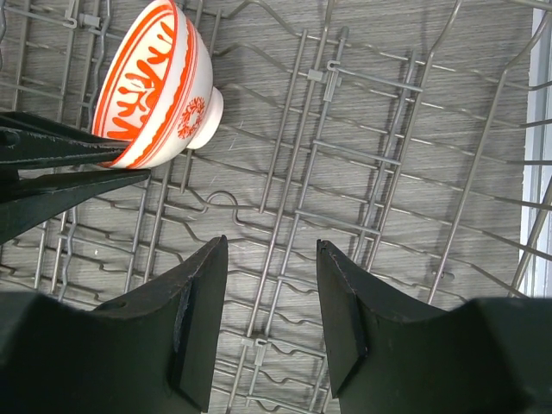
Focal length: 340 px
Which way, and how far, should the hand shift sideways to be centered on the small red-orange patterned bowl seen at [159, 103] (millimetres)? 61 millimetres left
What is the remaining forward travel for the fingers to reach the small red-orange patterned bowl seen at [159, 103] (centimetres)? About 7.7 centimetres
